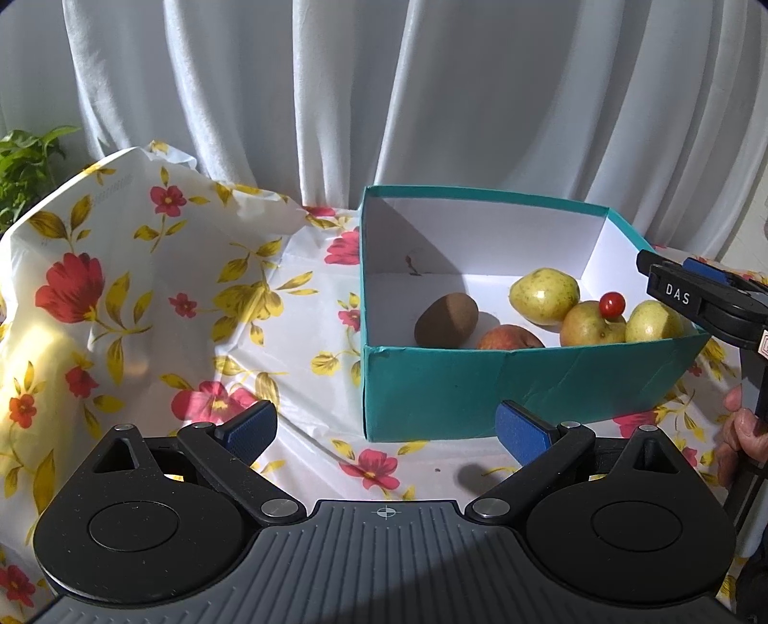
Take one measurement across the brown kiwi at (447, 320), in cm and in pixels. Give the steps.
Real size ≈ 5.4 cm
Endpoints: (417, 320), (477, 320)
Size in pixels = 477 - 417 = 60 px
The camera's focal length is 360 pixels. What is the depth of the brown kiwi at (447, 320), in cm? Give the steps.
Depth = focal length * real size / size in pixels = 360 * 5.4 / 60 = 32.4 cm
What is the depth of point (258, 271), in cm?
38.9
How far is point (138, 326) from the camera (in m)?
0.29
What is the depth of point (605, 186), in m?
0.47
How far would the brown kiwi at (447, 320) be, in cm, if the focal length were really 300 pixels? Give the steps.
Depth = focal length * real size / size in pixels = 300 * 5.4 / 60 = 27.0 cm
